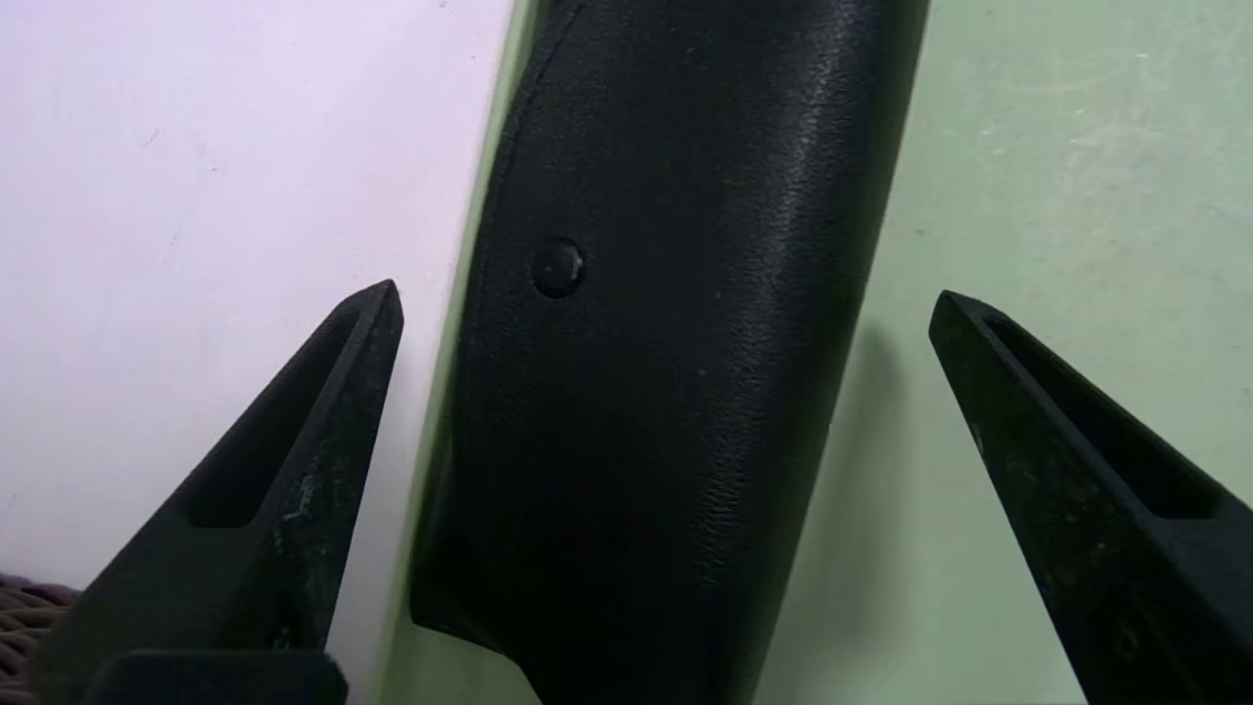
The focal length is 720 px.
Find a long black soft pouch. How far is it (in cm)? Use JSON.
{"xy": [688, 197], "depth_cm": 11.8}
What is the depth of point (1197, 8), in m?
0.134
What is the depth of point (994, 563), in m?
0.142
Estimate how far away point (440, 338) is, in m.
0.165
